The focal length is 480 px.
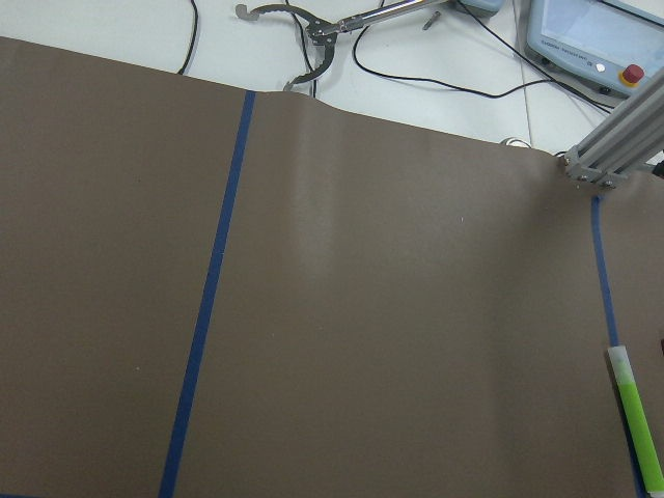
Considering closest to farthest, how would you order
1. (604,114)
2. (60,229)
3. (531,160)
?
(60,229) → (531,160) → (604,114)

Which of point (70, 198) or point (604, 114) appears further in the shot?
point (604, 114)

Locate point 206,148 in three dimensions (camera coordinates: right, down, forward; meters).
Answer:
(-0.122, -0.100, 0.470)

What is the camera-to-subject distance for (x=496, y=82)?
76.0 centimetres

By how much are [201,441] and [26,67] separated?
1.281ft

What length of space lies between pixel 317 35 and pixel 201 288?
445 millimetres

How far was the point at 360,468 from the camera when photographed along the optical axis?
15.00 inches

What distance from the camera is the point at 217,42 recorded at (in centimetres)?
67.1

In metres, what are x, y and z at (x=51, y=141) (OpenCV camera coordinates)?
(-0.256, -0.100, 0.439)

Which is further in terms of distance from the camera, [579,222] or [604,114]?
[604,114]

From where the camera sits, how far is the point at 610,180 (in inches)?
21.61

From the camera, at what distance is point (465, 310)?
45.9cm

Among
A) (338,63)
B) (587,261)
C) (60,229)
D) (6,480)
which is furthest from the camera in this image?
(338,63)

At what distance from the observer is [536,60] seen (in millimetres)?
796

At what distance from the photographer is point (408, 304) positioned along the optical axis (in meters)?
0.449

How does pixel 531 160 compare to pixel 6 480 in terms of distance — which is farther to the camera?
pixel 531 160

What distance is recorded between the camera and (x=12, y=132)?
43.4 cm

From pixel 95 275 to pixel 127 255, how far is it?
29mm

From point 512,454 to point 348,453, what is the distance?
14.5 centimetres

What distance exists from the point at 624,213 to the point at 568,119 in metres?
0.263

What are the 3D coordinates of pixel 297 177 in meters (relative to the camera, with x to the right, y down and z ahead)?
(-0.034, -0.073, 0.478)

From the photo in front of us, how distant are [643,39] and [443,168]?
0.597 meters

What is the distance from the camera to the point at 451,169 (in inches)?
20.69
